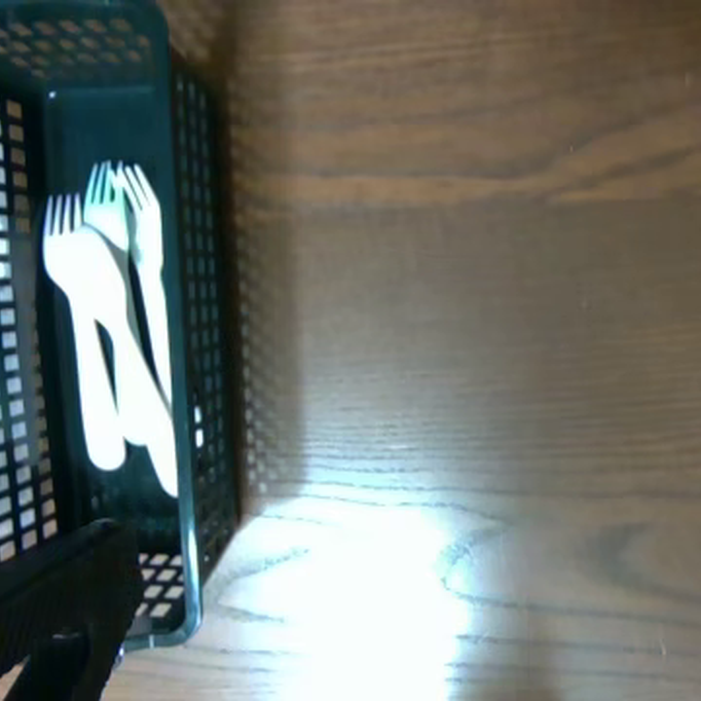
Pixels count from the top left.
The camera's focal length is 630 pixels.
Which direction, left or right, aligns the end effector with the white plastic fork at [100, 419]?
That's left.
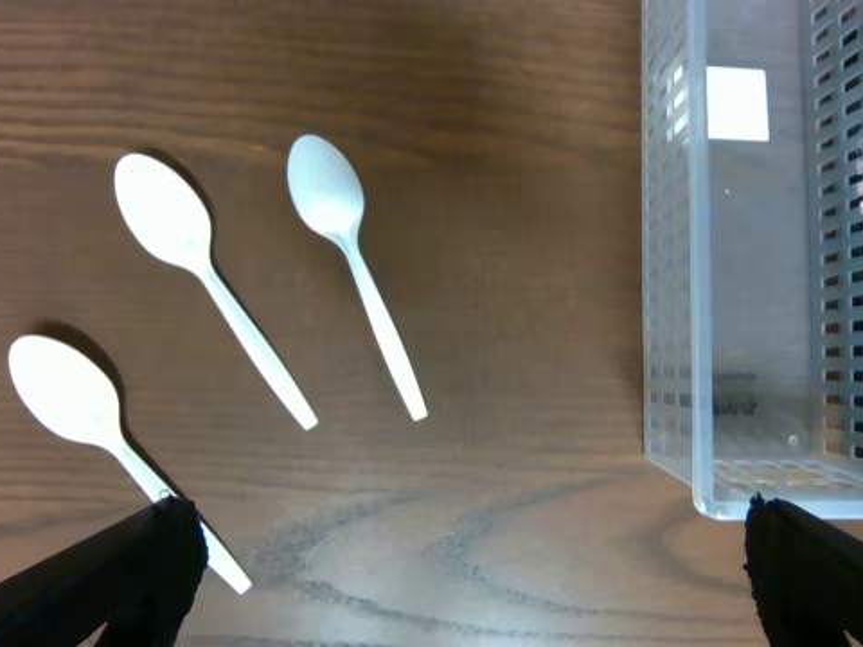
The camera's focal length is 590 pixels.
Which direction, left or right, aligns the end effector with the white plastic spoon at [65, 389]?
That's left.
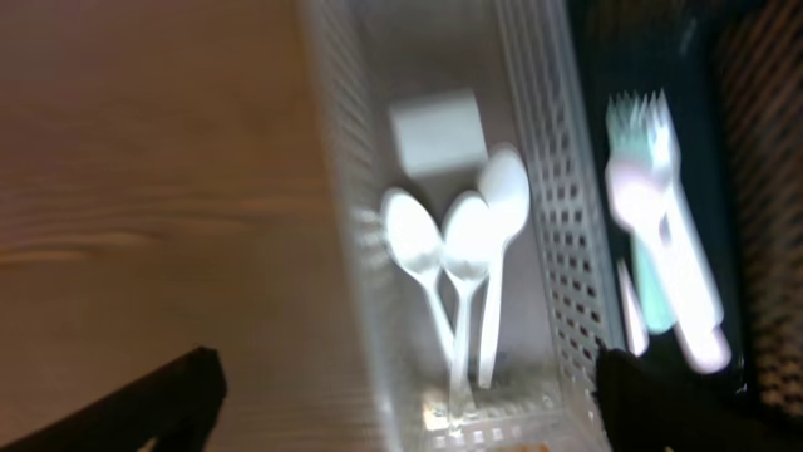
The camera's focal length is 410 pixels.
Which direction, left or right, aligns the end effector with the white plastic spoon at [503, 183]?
That's right.
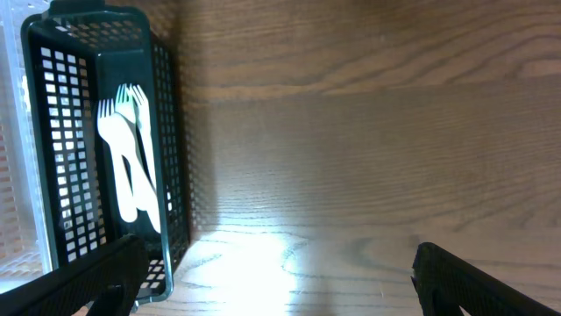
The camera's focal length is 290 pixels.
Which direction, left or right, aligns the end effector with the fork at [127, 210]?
That's left.
